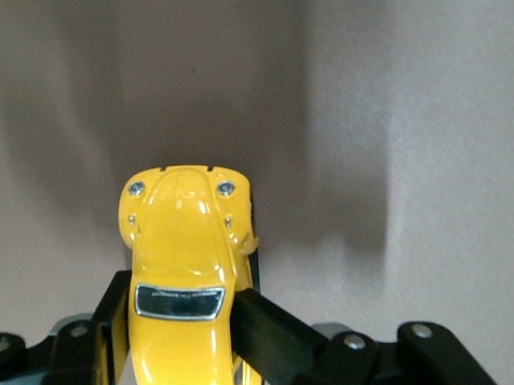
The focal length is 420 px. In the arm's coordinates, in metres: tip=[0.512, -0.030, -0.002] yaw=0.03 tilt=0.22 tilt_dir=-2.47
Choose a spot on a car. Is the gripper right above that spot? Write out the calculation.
Car: pixel (184, 234)
Where the gripper would land: (190, 289)
Offset right in the picture ≈ 0.005 m
Offset up in the picture ≈ 0.035 m
Picture right, in the arm's axes = (cos(yaw), sin(yaw)) = (cos(0.03), sin(0.03)) = (1.000, 0.030)
Picture up, in the arm's axes = (-sin(yaw), cos(yaw)) = (-0.030, 1.000)
Move = offset right × picture right + offset up × picture up = 0.005 × (1.000, 0.030) + 0.035 × (-0.030, 1.000) = (0.004, 0.035) m
Target = tip + move = (0.512, -0.030) + (0.004, 0.035) = (0.516, 0.005) m
Length of the move = √(0.004² + 0.035²) = 0.035 m
Lined up (within 0.02 m)? 0.035 ≥ 0.02, so no
